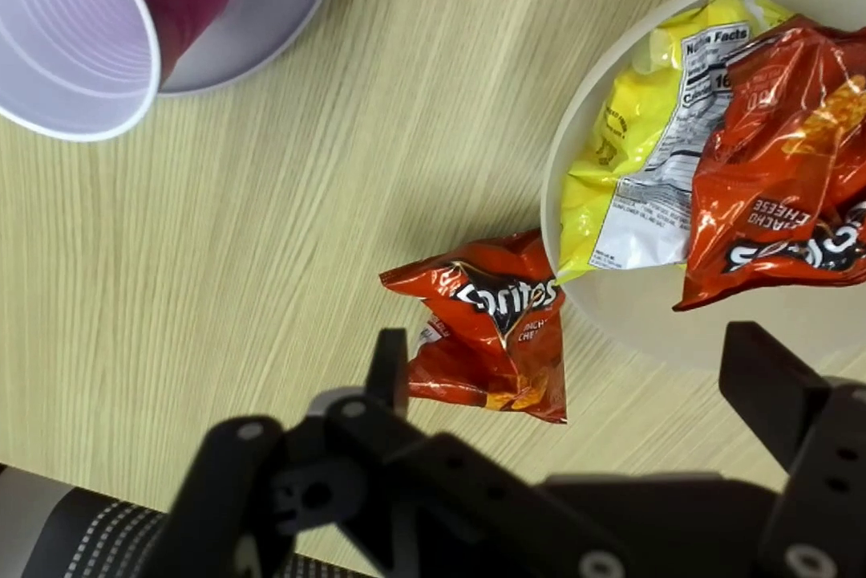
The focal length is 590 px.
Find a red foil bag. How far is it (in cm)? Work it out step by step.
Location: (807, 213)
Endpoints: (808, 284), (845, 32)
Apparent size = √((845 − 808)² + (284 − 32)²) = 255 px
Real size ≈ 10.6 cm
Distance = focal length × real size ÷ apparent size = 590 × 10.6 ÷ 255 = 24.5 cm
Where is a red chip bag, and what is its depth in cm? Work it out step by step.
Location: (487, 364)
Endpoints: (461, 246), (505, 410)
Apparent size = √((505 − 461)² + (410 − 246)²) = 170 px
Real size ≈ 10.3 cm
Distance = focal length × real size ÷ apparent size = 590 × 10.3 ÷ 170 = 35.7 cm
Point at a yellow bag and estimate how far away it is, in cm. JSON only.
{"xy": [626, 195], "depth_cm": 29.2}
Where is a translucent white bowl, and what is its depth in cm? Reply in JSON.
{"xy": [825, 319], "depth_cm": 34.9}
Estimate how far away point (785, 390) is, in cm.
13.0
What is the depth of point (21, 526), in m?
1.566
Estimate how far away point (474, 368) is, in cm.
36.2
